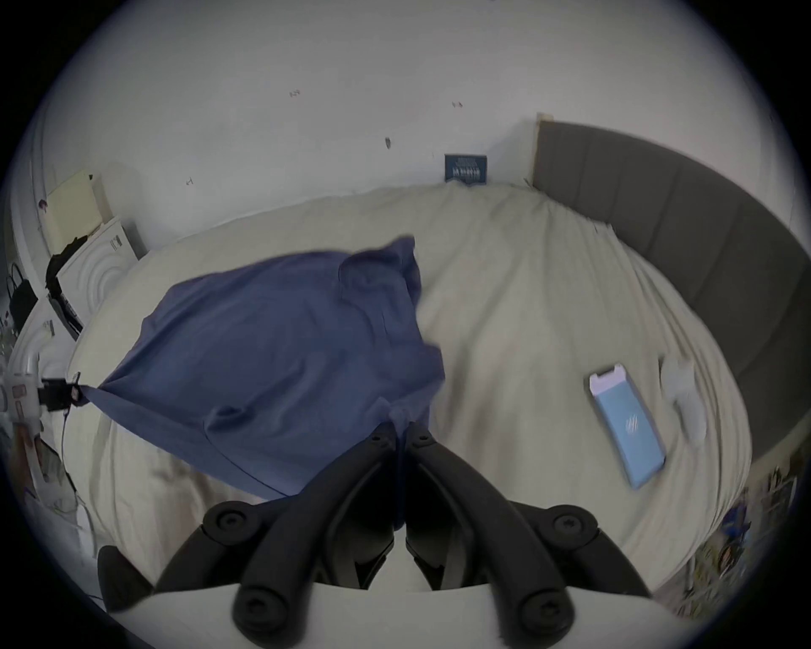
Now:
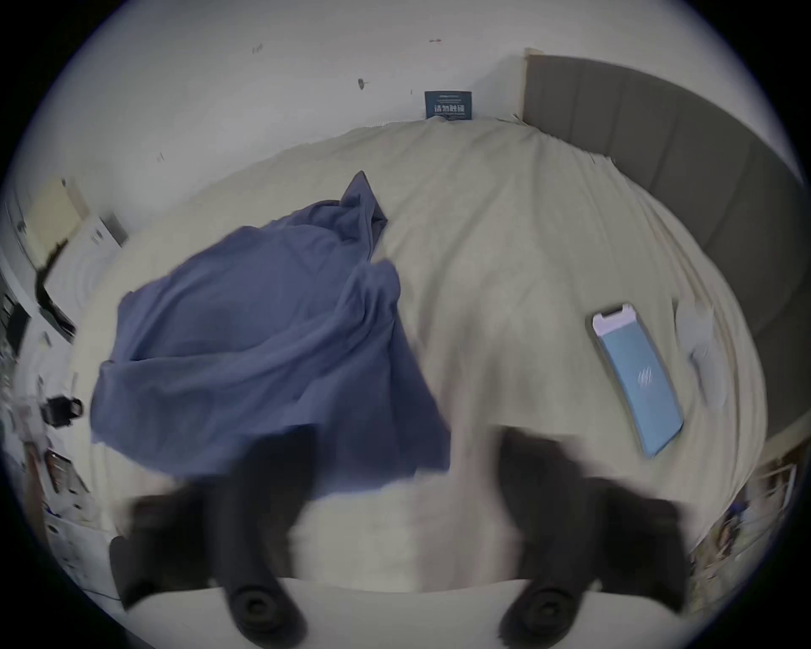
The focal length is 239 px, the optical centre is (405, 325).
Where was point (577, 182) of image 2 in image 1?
[580, 257]
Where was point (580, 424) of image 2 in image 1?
[578, 461]
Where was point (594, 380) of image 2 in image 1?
[588, 428]
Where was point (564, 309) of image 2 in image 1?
[567, 373]
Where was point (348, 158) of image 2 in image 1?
[379, 220]
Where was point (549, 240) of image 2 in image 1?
[556, 315]
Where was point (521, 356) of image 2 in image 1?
[533, 412]
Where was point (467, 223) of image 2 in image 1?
[490, 299]
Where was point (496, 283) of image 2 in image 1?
[514, 353]
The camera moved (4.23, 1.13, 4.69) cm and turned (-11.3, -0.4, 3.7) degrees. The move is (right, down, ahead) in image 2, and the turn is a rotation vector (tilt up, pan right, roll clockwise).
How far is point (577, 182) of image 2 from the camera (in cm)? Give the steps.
In image 1: (580, 257)
Lens distortion: too large to triangulate
Estimated depth ≈ 25.3 cm
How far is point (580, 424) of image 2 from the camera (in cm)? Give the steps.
In image 1: (578, 461)
Lens distortion: too large to triangulate
Estimated depth ≈ 12.9 cm
